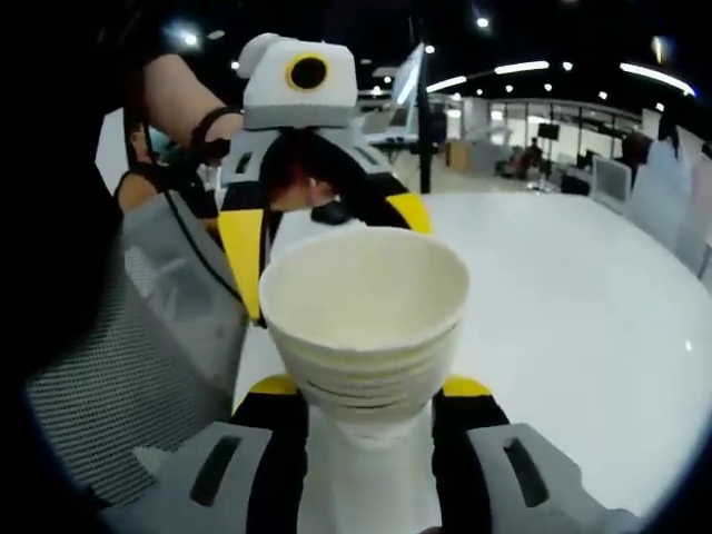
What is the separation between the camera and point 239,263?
0.085m

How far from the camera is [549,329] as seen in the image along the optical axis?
0.180 metres

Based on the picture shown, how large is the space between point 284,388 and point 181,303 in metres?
0.163

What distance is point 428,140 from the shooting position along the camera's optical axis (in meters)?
0.596

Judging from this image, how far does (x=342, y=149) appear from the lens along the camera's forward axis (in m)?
0.134

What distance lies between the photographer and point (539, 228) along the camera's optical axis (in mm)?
382

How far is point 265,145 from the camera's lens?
119mm

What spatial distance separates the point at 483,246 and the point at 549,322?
0.547 feet

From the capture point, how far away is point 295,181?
0.164 m

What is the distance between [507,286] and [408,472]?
22.5cm

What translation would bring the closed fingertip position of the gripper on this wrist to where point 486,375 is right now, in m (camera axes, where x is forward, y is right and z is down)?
(0.028, 0.081, 0.027)

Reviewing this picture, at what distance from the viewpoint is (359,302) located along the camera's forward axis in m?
0.100

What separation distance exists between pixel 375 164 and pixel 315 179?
51mm

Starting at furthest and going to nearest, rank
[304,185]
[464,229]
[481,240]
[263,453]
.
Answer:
[464,229]
[481,240]
[304,185]
[263,453]

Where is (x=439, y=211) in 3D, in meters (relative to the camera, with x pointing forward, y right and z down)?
(0.458, 0.147, -0.121)

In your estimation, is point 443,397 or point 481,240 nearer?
point 443,397

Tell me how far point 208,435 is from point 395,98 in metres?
0.796

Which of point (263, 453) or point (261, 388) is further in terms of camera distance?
point (261, 388)

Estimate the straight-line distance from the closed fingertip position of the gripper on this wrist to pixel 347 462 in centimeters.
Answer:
7.0

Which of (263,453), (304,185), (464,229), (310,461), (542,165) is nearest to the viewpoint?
(263,453)

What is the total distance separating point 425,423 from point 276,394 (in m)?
0.105

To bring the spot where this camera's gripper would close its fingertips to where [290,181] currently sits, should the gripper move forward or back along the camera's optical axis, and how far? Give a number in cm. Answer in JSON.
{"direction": "forward", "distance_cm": 3.6}

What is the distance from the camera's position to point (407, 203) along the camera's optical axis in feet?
0.400

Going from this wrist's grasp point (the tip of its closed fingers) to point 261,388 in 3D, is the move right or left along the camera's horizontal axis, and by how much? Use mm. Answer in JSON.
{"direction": "left", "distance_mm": 55}

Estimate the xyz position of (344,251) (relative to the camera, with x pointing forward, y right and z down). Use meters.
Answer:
(0.097, -0.010, -0.008)

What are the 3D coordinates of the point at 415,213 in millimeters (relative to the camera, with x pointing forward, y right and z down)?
(119, 25, -30)
